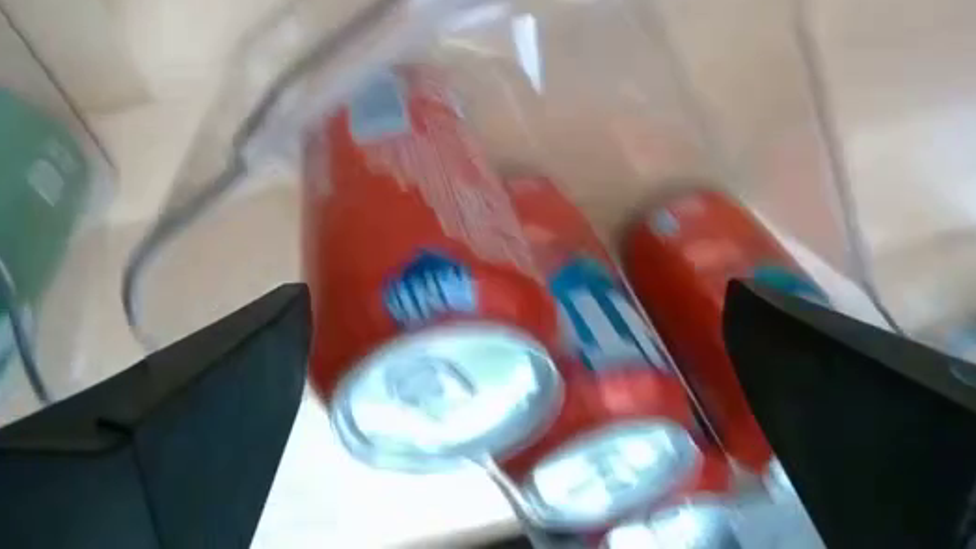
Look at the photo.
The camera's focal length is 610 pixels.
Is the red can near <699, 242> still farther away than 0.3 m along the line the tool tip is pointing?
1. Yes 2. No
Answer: 2
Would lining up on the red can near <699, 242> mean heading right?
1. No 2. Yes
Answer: 2
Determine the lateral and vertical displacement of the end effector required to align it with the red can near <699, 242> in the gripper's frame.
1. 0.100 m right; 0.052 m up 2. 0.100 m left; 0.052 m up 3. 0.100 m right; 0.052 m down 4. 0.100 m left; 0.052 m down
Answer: 3
